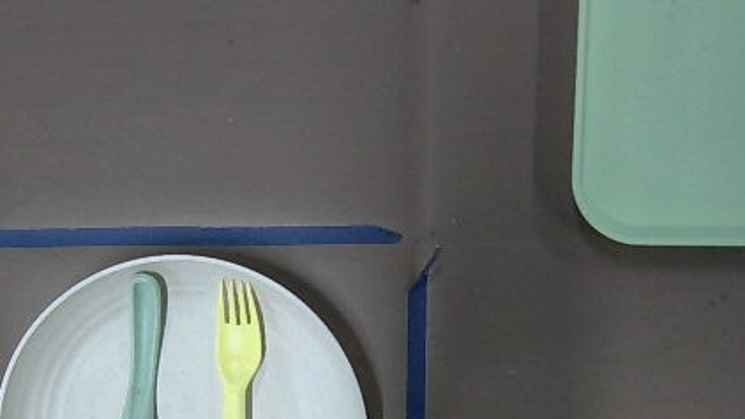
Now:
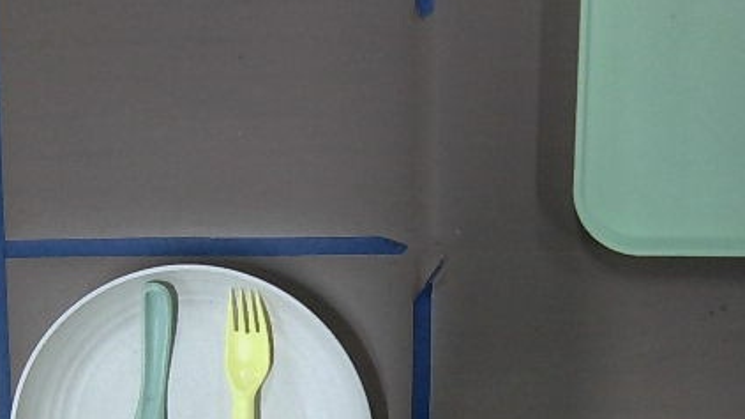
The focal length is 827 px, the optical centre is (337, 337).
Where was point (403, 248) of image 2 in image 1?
[398, 237]
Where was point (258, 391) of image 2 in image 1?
[250, 384]
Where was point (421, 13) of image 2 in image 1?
out of view
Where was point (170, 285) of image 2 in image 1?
[159, 276]
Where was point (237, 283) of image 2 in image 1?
[228, 274]
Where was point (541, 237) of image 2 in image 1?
[538, 227]
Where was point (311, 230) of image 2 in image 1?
[303, 220]
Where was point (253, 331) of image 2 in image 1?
[244, 323]
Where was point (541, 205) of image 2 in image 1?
[538, 194]
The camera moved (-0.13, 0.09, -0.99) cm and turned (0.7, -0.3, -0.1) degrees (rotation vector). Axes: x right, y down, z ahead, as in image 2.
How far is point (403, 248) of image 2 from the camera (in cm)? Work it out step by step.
In image 1: (398, 237)
Lens distortion: small
Corrected for the turn = (398, 237) rotated by (-0.7, 0.3, 0.1) degrees = (402, 247)
Parallax in x = 402 - 403 = -1 px, too small to triangulate
Estimated depth ≈ 45.8 cm
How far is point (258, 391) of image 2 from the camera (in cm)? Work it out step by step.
In image 1: (250, 384)
Lens distortion: small
Corrected for the turn = (250, 384) rotated by (-0.7, 0.3, 0.1) degrees = (254, 394)
Parallax in x = 254 - 258 = -4 px, too small to triangulate
Estimated depth ≈ 46.5 cm
